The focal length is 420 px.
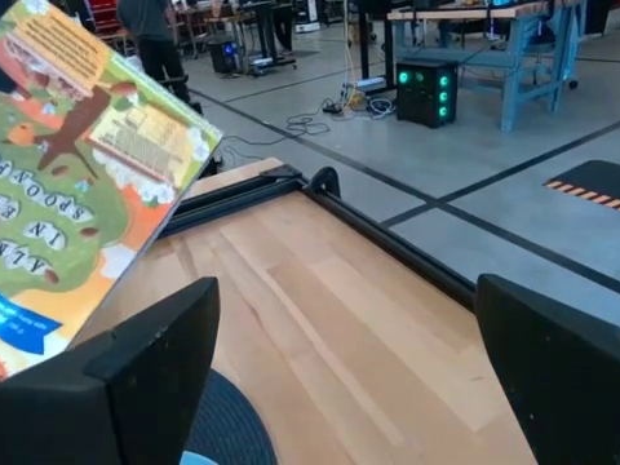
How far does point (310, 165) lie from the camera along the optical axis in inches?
124.99

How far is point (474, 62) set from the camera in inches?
128.07

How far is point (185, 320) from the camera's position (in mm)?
80

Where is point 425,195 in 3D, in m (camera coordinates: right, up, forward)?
(0.695, 0.222, 2.544)

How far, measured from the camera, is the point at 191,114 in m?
0.379

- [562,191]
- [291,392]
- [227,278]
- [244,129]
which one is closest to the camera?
[291,392]

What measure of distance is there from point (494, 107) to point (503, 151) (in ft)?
3.458

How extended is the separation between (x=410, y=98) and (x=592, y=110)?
1.424 metres

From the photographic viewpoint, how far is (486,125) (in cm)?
340.6

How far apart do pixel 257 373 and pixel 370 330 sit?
0.125 m

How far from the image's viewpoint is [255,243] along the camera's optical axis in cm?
63.1

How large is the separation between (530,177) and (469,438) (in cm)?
258.3

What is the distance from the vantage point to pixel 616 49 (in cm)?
470.6

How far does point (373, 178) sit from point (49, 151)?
2.609m

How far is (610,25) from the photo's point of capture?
5303 mm

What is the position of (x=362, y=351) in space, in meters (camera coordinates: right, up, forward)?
(0.052, -0.119, 0.420)

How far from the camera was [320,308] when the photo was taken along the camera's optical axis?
1.587ft

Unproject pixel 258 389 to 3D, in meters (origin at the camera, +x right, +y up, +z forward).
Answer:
(-0.049, -0.149, 0.397)

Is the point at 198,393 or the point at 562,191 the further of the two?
the point at 562,191

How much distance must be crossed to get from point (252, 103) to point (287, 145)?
1548 mm

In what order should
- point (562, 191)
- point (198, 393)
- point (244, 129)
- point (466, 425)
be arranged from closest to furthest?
point (198, 393) → point (466, 425) → point (562, 191) → point (244, 129)

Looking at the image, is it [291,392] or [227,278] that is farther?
[227,278]

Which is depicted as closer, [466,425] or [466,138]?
[466,425]
